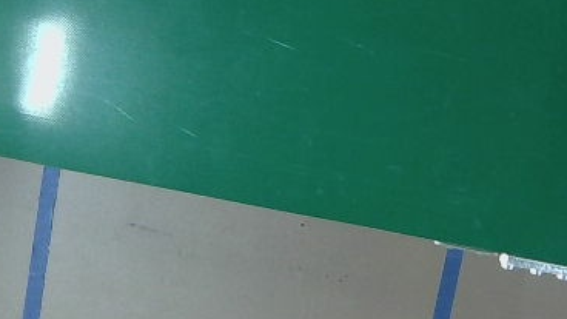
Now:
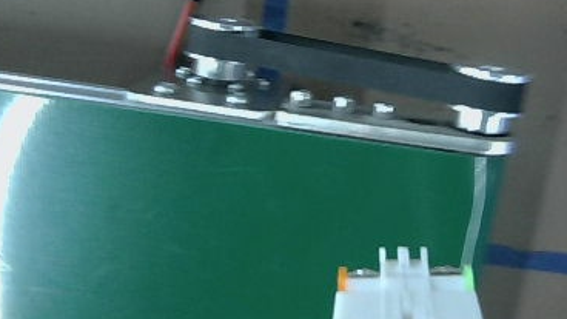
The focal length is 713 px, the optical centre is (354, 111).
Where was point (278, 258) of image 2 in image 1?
[560, 50]
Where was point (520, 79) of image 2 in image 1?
out of view
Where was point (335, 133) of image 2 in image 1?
out of view
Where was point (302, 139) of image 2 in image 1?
out of view
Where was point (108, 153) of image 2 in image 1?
out of view
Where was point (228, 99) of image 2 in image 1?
out of view
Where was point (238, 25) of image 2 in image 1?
out of view
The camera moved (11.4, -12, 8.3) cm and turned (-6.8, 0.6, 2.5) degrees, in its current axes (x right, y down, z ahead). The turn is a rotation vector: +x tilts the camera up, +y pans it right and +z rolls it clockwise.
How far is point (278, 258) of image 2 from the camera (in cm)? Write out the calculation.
Match in image 1: (560, 50)
Lens distortion: small
With the camera's turn undone = (560, 50) rotated by (6.8, -0.6, -2.5) degrees = (551, -45)
Shift in y = -45 - 258 = -303 px
Pixels from centre = -45 - 111 = -156 px
Depth = (focal length · move down - pixels from centre · move ahead) / shift = (713 · (-12) - (-156) · 8.3) / (-303) = (-8556 - (-1294.8)) / (-303) = -7261.2 / (-303) = 24.0 cm
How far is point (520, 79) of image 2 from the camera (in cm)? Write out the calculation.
Match in image 1: out of view, so can't triangulate
Depth ≈ 23.0 cm
